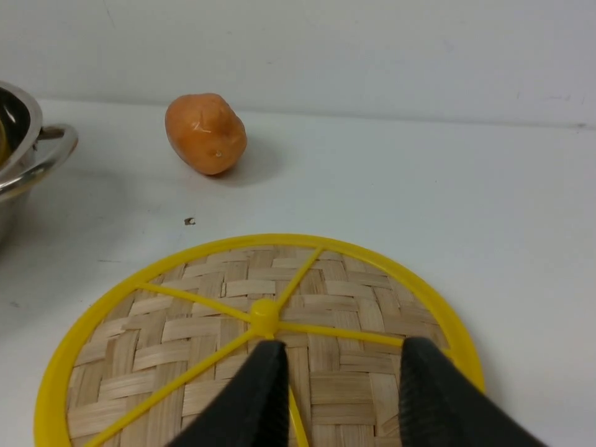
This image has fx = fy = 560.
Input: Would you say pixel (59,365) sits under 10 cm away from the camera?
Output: nope
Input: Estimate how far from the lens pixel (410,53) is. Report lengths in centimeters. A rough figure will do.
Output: 55 cm
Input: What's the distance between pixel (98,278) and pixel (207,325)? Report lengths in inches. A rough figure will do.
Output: 5 in
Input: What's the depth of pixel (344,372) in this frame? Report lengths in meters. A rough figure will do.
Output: 0.27 m
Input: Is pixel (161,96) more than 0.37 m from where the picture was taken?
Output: yep
